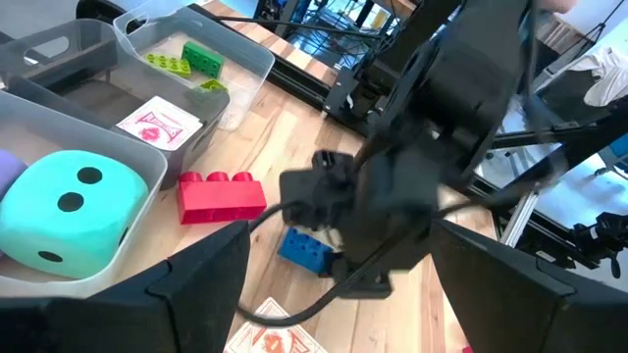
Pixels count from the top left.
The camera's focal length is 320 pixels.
- the teal die at [69, 200] offset from fingertips along pointing direction: 11.9 cm.
- the teal die at [69, 200] sideways correction: Left: 19.6 cm.
